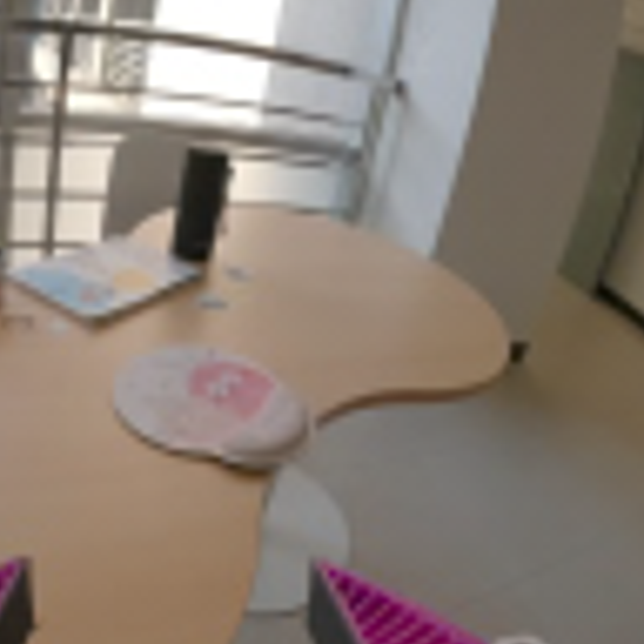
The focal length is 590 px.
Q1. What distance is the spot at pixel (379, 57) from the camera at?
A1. Approximately 2414 millimeters.

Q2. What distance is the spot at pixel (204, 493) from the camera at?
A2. Approximately 563 millimeters.

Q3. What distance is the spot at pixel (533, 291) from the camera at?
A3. Approximately 2769 millimeters.

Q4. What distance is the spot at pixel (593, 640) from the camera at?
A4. Approximately 1483 millimeters.

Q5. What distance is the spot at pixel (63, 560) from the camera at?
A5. Approximately 433 millimeters.

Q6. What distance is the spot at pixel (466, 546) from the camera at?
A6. Approximately 1724 millimeters.

